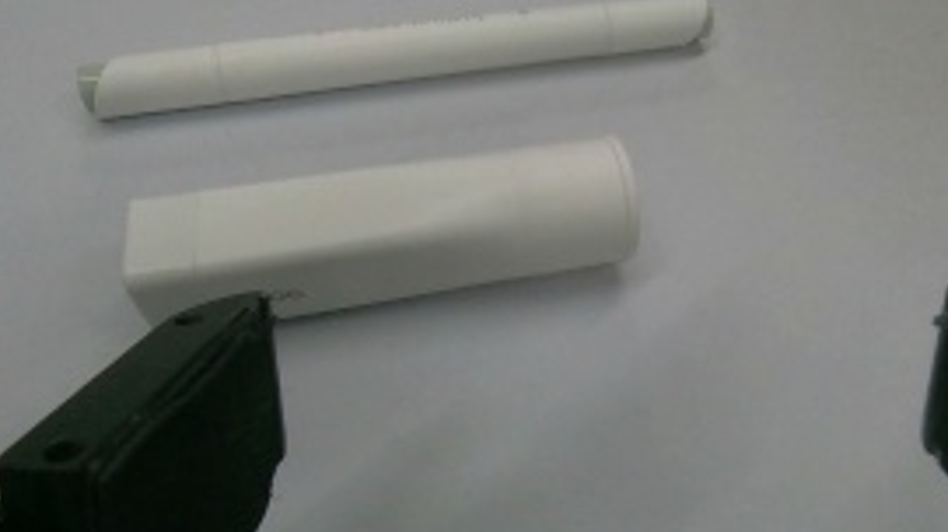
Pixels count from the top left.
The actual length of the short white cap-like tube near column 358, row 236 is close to 86 mm.
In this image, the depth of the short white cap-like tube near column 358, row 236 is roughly 127 mm.
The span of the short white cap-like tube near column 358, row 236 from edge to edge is 23 mm.
